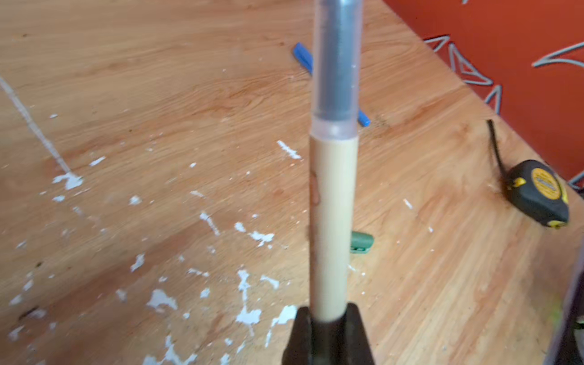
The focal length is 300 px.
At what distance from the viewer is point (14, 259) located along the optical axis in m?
0.212

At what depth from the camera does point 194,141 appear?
0.285m

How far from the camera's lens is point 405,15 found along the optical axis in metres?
0.603

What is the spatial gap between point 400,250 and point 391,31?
1.238 ft

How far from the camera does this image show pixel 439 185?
350mm

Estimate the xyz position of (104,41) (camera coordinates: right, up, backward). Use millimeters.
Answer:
(-184, 132, -309)

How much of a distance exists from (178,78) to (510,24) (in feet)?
1.775

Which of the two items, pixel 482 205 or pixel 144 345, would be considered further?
pixel 482 205

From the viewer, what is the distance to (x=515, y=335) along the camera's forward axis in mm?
284

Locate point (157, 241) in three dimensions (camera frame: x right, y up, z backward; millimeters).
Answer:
(-96, -39, -238)

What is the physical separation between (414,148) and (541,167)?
0.175 m

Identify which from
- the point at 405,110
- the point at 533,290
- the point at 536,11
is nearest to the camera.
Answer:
the point at 533,290

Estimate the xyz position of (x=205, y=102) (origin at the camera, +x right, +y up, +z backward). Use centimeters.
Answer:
(-8.5, 7.7, -30.9)

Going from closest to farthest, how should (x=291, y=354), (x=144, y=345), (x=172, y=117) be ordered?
(x=291, y=354) < (x=144, y=345) < (x=172, y=117)

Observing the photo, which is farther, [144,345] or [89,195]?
[89,195]

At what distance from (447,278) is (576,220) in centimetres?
26.8

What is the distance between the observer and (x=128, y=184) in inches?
9.90

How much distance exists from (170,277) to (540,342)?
0.342 metres

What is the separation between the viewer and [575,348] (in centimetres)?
28.9

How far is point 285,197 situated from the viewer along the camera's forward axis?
28.4 centimetres

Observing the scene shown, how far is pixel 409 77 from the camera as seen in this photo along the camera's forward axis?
44.3 centimetres

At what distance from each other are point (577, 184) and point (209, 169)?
61.8cm

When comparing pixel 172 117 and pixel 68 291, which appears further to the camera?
pixel 172 117
